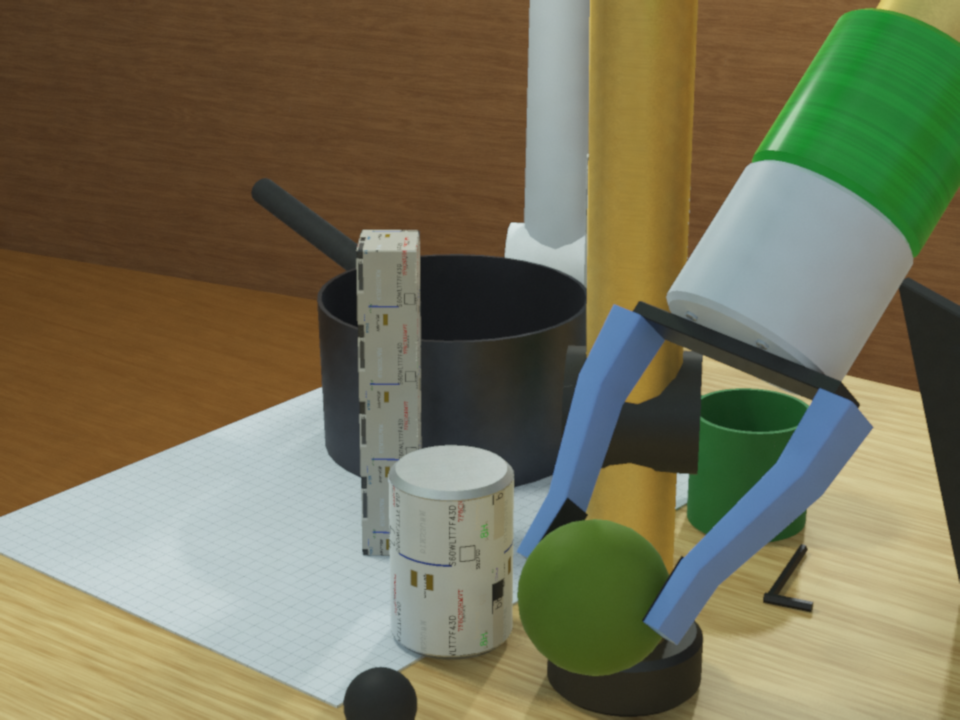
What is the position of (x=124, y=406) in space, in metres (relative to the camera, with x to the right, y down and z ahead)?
(-0.653, 0.085, 3.580)

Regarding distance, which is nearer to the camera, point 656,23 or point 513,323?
point 656,23

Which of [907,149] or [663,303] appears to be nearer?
[907,149]

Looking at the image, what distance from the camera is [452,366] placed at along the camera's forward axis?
134.2cm

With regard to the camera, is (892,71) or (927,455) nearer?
(892,71)

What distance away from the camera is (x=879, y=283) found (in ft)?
2.326

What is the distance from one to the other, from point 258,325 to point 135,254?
47.4cm

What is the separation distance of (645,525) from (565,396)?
89 mm

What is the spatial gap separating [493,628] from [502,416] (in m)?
0.239

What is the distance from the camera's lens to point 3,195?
4.424 meters

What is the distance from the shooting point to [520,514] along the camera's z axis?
134.6 cm

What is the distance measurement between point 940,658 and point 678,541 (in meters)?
0.212

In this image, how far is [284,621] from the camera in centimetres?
120.1

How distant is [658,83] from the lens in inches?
37.23

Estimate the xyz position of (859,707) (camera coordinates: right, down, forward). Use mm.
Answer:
(217, 198, 1111)

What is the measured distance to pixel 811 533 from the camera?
1.324 metres

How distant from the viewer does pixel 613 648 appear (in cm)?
68.9
